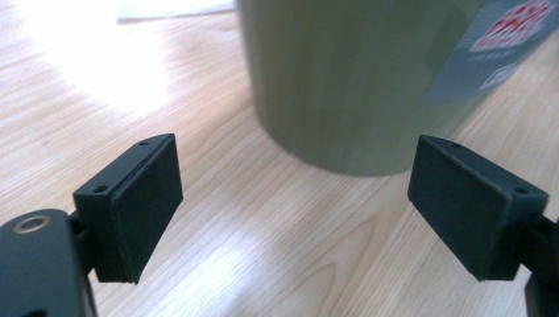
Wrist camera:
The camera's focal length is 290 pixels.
Q: Estimate depth: the point at (446, 156). I need it in centimeters. Leave out the unit.
A: 8
Q: Give me the range from the camera to the point at (143, 25). I need it in centimeters. Leave out the unit.
A: 32
Q: How far from the camera would you say the point at (147, 60) is, in centimeters? Leave out the unit.
A: 28
Q: Guess how far the point at (245, 209) is from the lens. I need it in centimeters. Leave out the unit.
A: 18
